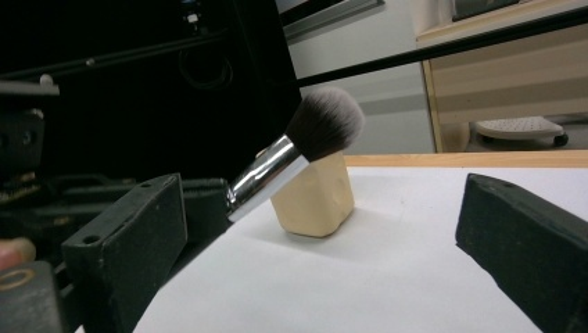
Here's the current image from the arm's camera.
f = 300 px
Is the width of the silver ferrule @ [280, 163] under 30 millimeters? Answer yes or no.

yes

Relative to the silver ferrule @ [280, 163], how far left/right, up/down and forward/back is the brush @ [325, 125], using the camera's directions? No need to be exact.

21 millimeters right, 18 millimeters up and 8 millimeters back

